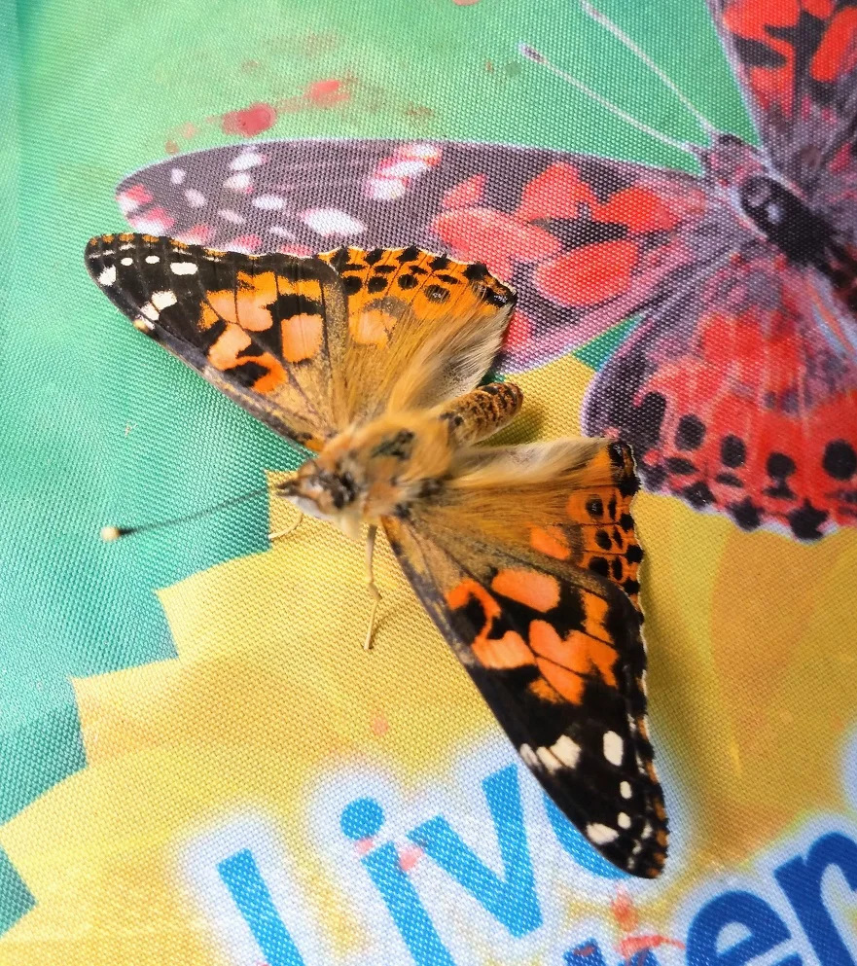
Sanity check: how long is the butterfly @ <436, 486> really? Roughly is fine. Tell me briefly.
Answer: Measured end to end, the butterfly @ <436, 486> is approximately 6cm.
